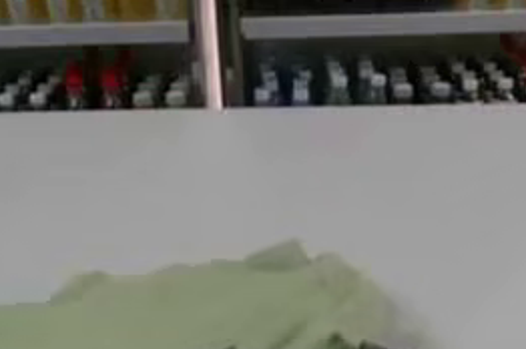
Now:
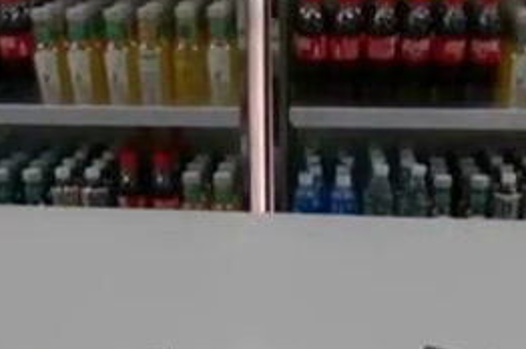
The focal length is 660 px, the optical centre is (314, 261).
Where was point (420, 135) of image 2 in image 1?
[378, 44]
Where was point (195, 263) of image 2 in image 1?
[134, 161]
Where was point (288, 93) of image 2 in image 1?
[238, 5]
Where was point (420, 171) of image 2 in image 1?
[380, 81]
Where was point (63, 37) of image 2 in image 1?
out of view
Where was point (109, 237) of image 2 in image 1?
[42, 141]
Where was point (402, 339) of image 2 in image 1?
[353, 222]
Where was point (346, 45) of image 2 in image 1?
out of view
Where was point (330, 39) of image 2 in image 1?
out of view
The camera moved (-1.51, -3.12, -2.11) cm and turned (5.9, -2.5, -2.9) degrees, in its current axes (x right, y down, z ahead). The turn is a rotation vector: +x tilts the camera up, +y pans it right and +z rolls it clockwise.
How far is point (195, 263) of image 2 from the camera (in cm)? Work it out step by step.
Same point in image 1: (134, 161)
Lens distortion: small
Corrected for the turn = (134, 161) rotated by (-5.9, 2.5, 2.9) degrees = (170, 222)
Disparity in y = 222 - 263 = -41 px
Pixels from centre = 222 - 261 = -39 px
Depth = (focal length * move down - pixels from centre * move ahead) / disparity = (660 * (-3.12) - (-39) * (-2.11)) / (-41) = (-2059.2 - 82.29) / (-41) = -2141.49 / (-41) = 52.2 cm
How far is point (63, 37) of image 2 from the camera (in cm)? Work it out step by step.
Same point in image 1: out of view, so can't triangulate
Depth ≈ 136.4 cm
